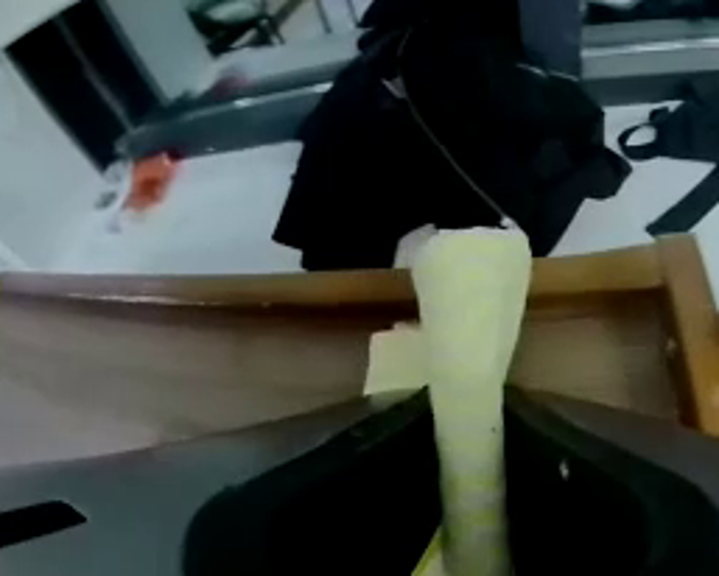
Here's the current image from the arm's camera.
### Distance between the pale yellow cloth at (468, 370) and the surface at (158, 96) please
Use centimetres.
approx. 114.3 cm

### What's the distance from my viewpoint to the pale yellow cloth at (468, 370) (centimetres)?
approx. 9.7 cm

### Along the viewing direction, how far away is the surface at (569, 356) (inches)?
approx. 4.4 in

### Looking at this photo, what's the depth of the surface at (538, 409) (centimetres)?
approx. 9.1 cm

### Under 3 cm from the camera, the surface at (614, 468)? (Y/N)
N

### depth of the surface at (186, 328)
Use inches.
approx. 7.1 in

